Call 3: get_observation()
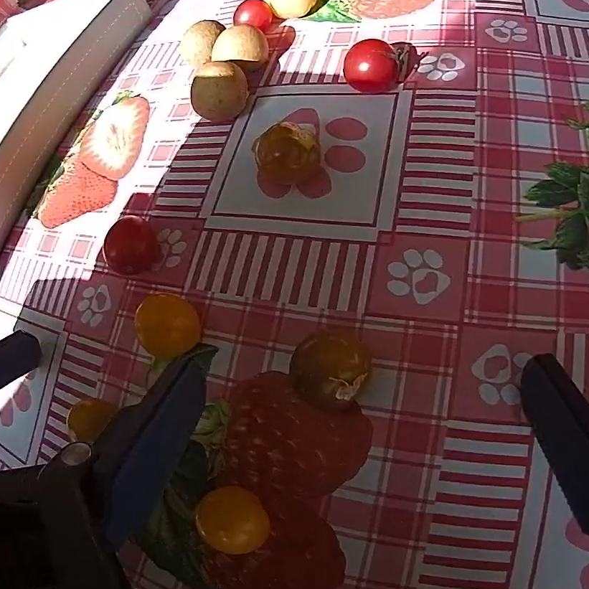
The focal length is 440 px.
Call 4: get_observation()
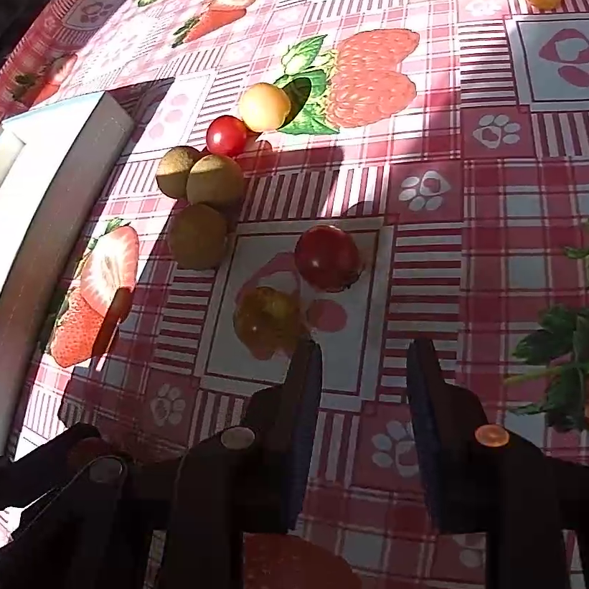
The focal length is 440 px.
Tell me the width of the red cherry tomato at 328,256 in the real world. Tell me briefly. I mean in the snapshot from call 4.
About 2.2 cm, judging by the image.
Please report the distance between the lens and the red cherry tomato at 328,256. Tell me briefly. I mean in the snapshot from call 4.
Around 14.7 cm.
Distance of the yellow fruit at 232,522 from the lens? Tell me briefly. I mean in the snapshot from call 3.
9.8 cm, roughly.
